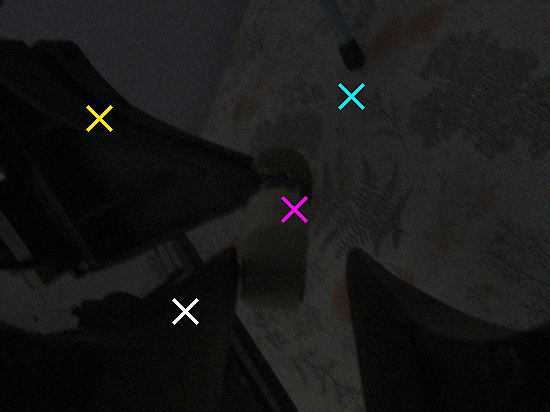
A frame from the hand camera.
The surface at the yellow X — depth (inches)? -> 6.1 inches
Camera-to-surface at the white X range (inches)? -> 3.3 inches
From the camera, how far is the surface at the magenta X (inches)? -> 4.8 inches
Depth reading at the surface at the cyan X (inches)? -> 14.3 inches
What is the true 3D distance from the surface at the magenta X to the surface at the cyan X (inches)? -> 10.8 inches
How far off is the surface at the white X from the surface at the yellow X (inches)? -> 4.2 inches
